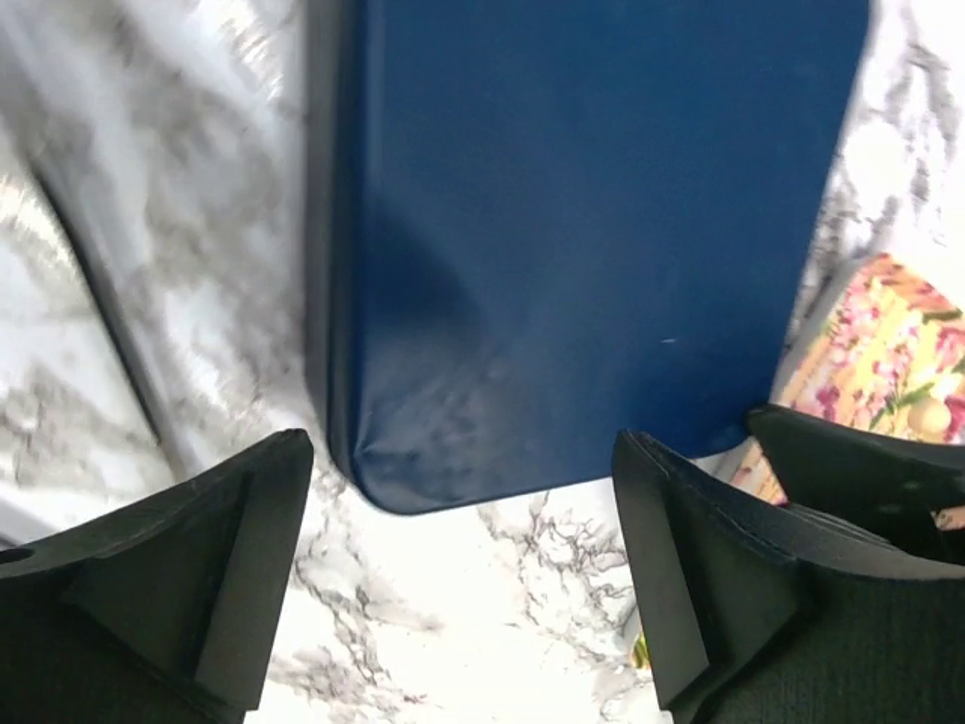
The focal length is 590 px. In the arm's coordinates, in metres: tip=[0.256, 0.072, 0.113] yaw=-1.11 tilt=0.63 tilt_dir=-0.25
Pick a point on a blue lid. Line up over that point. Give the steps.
Blue lid: at (581, 181)
Going straight down, the gripper lands at: (418, 393)
Error right in the picture ≈ 0.054 m
Error up in the picture ≈ 0.058 m
Picture right, in the arm's axes = (cos(yaw), sin(yaw)) = (cos(-1.11), sin(-1.11)) = (0.445, -0.896)
Picture up, in the arm's axes = (-sin(yaw), cos(yaw)) = (0.896, 0.445)
Move = error right · picture right + error up · picture up = 0.054 · (0.445, -0.896) + 0.058 · (0.896, 0.445) = (0.076, -0.023) m
New position = tip + move = (0.256, 0.072) + (0.076, -0.023) = (0.332, 0.049) m
Length of the move = √(0.076² + (-0.023)²) = 0.079 m
Lined up already (within 0.02 m)? 0.079 ≥ 0.02, so no
